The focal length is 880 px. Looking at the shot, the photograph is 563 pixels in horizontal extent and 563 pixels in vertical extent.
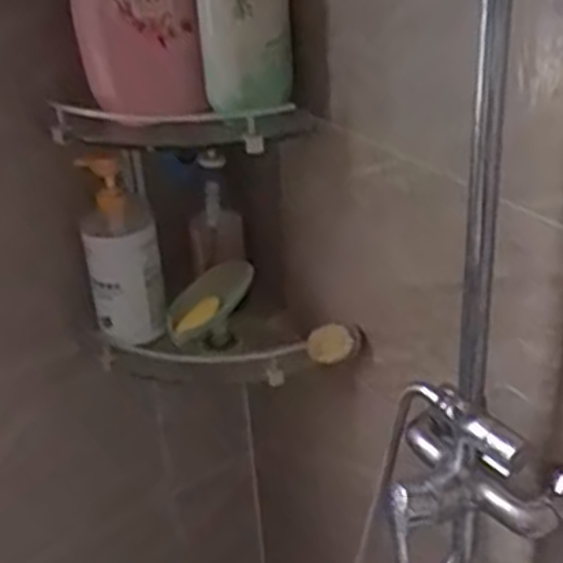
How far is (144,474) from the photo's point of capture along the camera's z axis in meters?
1.15

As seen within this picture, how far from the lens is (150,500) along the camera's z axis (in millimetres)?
1179

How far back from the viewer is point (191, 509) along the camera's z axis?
123.3 cm

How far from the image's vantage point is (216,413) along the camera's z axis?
1136 mm

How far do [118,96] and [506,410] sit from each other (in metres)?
0.47

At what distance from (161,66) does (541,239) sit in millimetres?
426

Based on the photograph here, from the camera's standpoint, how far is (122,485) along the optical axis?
3.739 ft

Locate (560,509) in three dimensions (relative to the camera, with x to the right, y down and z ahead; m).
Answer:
(0.237, 0.193, 0.740)

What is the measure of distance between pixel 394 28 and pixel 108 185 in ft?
1.17

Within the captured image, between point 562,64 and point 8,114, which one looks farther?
point 8,114

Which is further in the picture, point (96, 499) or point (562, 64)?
point (96, 499)

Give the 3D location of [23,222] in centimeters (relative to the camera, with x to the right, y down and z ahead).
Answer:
(-36.6, -8.5, 128.0)

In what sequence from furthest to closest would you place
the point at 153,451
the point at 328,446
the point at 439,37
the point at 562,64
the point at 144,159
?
the point at 328,446 → the point at 153,451 → the point at 144,159 → the point at 439,37 → the point at 562,64

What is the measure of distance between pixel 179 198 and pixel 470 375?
1.404 ft

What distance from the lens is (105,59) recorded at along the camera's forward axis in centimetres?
83.0

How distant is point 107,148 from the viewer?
91.8 centimetres

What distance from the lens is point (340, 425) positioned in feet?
4.11

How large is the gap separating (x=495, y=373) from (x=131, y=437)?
514mm

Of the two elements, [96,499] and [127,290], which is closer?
[127,290]

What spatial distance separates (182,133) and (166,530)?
0.60 m

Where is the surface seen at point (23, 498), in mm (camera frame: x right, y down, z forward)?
(-308, 259, 1086)

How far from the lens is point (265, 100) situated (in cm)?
86.5

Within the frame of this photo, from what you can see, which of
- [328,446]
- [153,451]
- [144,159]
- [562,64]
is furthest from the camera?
[328,446]
